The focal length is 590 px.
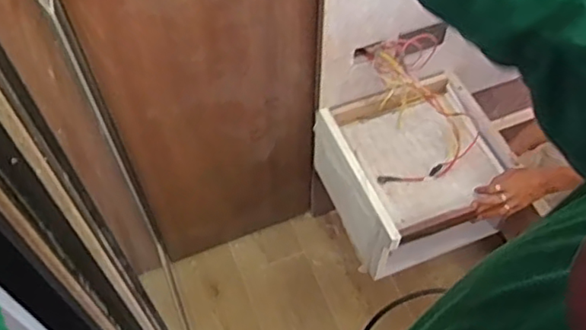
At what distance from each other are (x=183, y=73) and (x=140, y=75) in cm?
8.1

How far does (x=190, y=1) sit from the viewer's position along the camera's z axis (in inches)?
40.16

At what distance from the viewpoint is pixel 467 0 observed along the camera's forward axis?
1.358 feet

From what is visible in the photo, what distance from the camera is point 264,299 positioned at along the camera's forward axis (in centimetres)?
168.9

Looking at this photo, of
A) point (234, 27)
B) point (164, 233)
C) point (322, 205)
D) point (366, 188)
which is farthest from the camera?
point (322, 205)

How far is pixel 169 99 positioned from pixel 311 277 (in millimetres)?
777

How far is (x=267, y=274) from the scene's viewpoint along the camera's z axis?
5.680ft

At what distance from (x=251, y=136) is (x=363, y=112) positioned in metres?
0.27

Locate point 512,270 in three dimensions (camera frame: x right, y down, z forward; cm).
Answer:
(12.6, 6.0, 33.7)

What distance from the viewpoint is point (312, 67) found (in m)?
1.30

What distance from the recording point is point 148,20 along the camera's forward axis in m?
1.02

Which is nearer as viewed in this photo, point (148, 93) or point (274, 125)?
point (148, 93)

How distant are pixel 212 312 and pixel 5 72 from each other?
135.7 cm

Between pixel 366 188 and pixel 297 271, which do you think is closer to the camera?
pixel 366 188

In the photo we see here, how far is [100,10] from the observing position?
3.171 ft

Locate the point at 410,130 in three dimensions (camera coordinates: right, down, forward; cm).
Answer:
(27.1, -8.0, 135.7)

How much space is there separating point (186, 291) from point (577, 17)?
142.8 cm

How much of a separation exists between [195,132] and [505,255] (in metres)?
1.02

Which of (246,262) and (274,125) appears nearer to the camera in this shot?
(274,125)

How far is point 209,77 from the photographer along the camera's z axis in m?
1.17

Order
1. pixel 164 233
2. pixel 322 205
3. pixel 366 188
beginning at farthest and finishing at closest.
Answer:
pixel 322 205 → pixel 164 233 → pixel 366 188

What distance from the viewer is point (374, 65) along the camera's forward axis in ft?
4.16

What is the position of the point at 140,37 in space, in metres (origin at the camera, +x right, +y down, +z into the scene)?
(-0.270, -0.226, 1.041)
